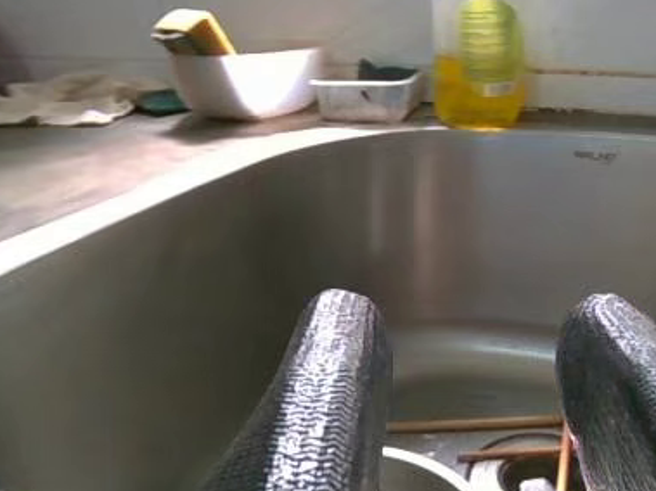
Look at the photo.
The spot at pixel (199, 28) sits 57.3 centimeters from the camera.
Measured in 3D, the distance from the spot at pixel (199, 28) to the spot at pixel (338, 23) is 13.7 centimeters.
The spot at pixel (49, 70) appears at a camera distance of 87.5 centimeters.
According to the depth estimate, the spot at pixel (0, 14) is 88.7 centimeters from the camera.
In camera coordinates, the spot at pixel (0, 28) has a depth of 89.4 centimeters.
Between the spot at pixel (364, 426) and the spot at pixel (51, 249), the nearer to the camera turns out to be the spot at pixel (364, 426).
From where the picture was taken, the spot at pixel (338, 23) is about 65.0 centimeters away.
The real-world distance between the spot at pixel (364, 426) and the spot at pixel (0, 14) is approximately 94.8 centimeters.
